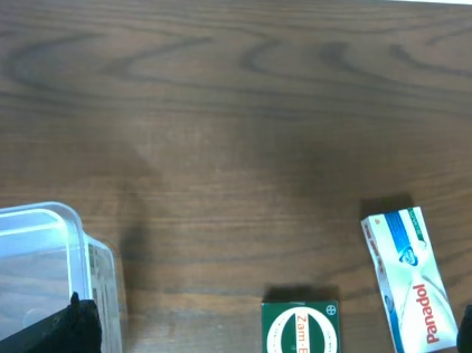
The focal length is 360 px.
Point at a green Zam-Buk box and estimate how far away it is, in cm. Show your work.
Location: (300, 323)
Edge pixels: (263, 345), (340, 342)
Size in pixels = √((340 − 263)² + (345 − 342)²) = 77 px
Real size ≈ 6.2 cm
Depth = focal length × real size ÷ size in pixels = 360 × 6.2 ÷ 77 = 29.0 cm
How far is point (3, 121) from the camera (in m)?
0.340
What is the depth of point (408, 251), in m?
0.310
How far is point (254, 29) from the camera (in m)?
0.393
